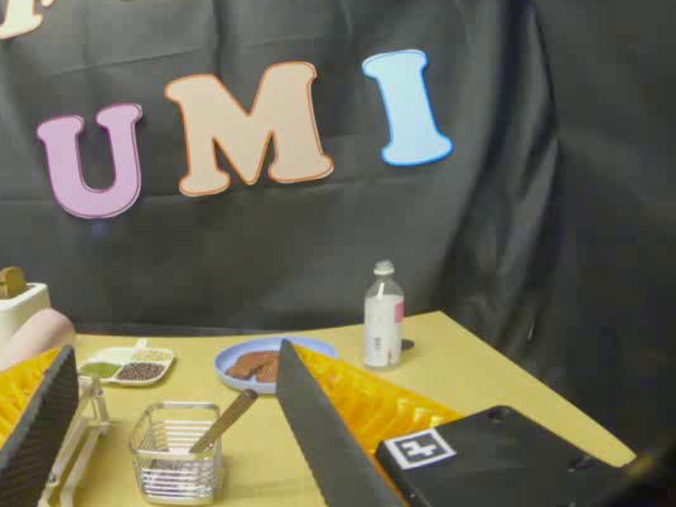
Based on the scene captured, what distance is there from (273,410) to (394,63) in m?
0.869

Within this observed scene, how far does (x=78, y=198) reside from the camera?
872 millimetres

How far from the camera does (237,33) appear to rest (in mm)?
848

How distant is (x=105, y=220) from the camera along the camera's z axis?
900 millimetres

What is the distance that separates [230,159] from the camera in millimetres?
911

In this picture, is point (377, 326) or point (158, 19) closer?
point (377, 326)

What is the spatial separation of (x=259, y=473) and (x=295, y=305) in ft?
1.970

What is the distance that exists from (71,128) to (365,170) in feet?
2.451

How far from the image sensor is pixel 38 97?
795mm

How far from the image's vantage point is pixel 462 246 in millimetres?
950

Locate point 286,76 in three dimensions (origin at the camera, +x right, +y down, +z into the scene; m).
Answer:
(-0.098, -0.474, 0.890)

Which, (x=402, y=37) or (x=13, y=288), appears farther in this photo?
(x=402, y=37)

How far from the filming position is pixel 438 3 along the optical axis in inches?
34.33

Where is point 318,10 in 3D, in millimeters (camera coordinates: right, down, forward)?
(3, -668, 858)

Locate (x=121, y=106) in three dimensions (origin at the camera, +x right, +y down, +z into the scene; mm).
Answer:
(-513, -413, 844)

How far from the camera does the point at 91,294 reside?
0.928 metres

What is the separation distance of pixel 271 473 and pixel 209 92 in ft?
2.937

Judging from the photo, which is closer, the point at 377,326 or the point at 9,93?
the point at 377,326

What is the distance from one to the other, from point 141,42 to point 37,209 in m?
0.586

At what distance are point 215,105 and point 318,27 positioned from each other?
1.135 ft

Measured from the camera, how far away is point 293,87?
2.944 feet
